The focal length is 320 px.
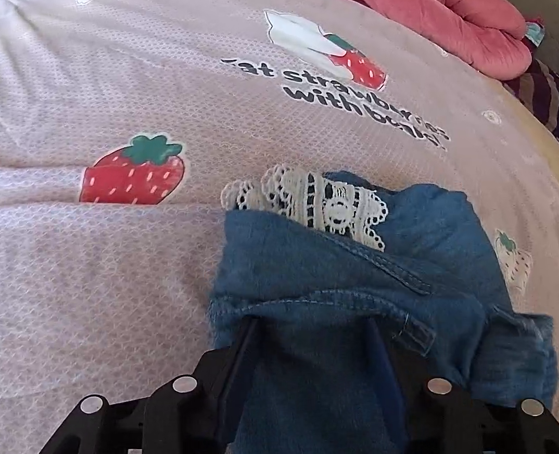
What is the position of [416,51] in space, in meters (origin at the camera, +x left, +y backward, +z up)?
(-0.219, -0.443, 0.299)

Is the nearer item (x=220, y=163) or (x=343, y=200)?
(x=343, y=200)

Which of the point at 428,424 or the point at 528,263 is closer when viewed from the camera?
the point at 428,424

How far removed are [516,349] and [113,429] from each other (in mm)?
136

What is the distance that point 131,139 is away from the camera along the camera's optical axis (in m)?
0.182

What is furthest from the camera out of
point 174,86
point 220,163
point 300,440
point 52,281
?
point 174,86

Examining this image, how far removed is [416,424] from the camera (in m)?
0.059

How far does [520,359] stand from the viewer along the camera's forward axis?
0.088 m

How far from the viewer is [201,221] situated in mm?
164

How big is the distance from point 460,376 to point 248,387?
77mm

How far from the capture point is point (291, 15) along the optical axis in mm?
350

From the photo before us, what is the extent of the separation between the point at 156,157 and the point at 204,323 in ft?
0.338

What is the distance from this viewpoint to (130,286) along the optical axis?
0.134 metres

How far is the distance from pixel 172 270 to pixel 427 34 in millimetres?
741

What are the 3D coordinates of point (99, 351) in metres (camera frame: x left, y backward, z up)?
(0.078, -0.114, -0.051)

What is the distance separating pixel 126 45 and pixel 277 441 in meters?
0.306

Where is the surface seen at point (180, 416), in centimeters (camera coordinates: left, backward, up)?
(2.4, -6.2, -4.3)

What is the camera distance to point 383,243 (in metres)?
0.153

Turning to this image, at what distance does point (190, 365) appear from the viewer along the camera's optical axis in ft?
0.403

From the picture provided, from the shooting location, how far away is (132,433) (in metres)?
0.062

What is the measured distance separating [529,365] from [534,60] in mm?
1345

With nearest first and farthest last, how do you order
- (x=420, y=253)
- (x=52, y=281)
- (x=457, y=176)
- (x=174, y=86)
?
(x=52, y=281)
(x=420, y=253)
(x=174, y=86)
(x=457, y=176)
